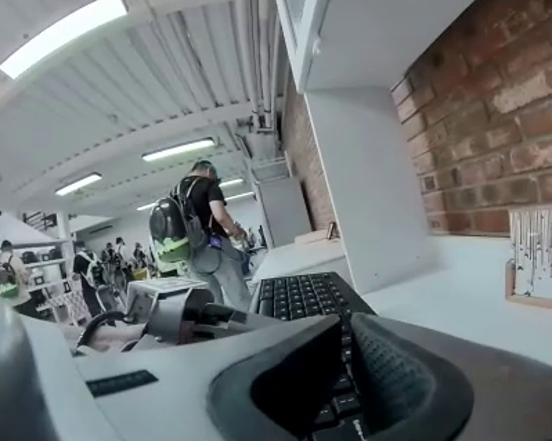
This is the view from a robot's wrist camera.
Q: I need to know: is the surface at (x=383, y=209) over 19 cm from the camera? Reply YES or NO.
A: YES.
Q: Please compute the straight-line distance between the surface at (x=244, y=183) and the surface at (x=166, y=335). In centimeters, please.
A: 415.9
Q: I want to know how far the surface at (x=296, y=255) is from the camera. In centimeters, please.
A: 145.8
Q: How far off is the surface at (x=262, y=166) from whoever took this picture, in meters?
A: 3.247
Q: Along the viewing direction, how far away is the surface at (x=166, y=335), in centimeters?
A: 16.3
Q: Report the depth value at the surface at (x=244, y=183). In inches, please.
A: 165.5
